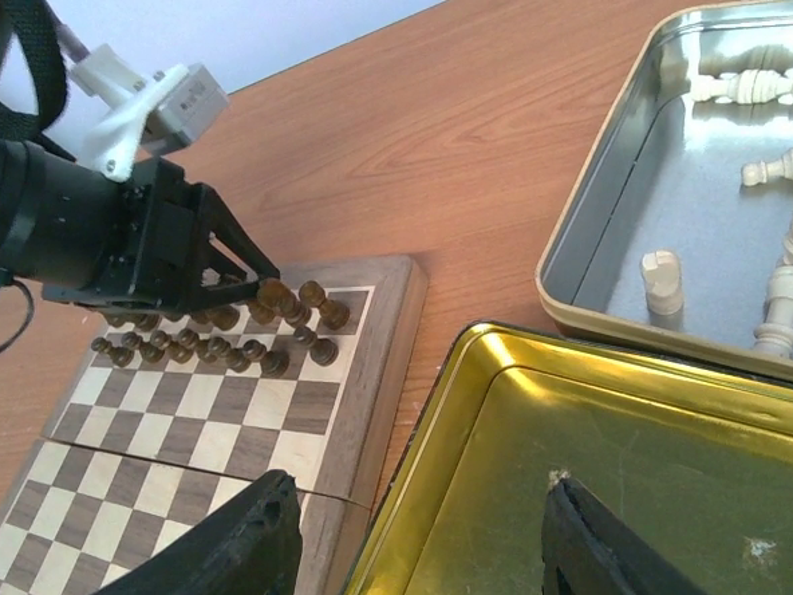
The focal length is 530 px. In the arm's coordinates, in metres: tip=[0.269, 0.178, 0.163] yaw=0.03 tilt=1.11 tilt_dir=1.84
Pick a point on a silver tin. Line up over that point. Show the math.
Silver tin: at (714, 203)
Where the gripper would land: (590, 583)
Error right in the image ≈ 0.092 m
Error up in the image ≈ 0.170 m
Image right, in the arm's axes = (cos(yaw), sin(yaw)) = (cos(0.03), sin(0.03)) = (1.000, 0.030)
Image up, in the arm's axes = (-sin(yaw), cos(yaw)) = (-0.030, 1.000)
Move = error right × image right + error up × image up = 0.092 × (1.000, 0.030) + 0.170 × (-0.030, 1.000) = (0.087, 0.173) m
New position = tip + move = (0.269, 0.178) + (0.087, 0.173) = (0.356, 0.351) m
Distance to move = √(0.087² + 0.173²) = 0.194 m
Already lined up (within 0.02 m)? 0.194 ≥ 0.02, so no
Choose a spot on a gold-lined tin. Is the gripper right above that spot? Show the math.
Gold-lined tin: at (661, 442)
Where the gripper would land: (590, 583)
Error right in the image ≈ 0.039 m
Error up in the image ≈ 0.053 m
Image right, in the arm's axes = (cos(yaw), sin(yaw)) = (cos(0.03), sin(0.03)) = (1.000, 0.030)
Image up, in the arm's axes = (-sin(yaw), cos(yaw)) = (-0.030, 1.000)
Move = error right × image right + error up × image up = 0.039 × (1.000, 0.030) + 0.053 × (-0.030, 1.000) = (0.037, 0.054) m
New position = tip + move = (0.269, 0.178) + (0.037, 0.054) = (0.306, 0.232) m
Distance to move = √(0.037² + 0.054²) = 0.065 m
Lined up (within 0.02 m)? 0.065 ≥ 0.02, so no
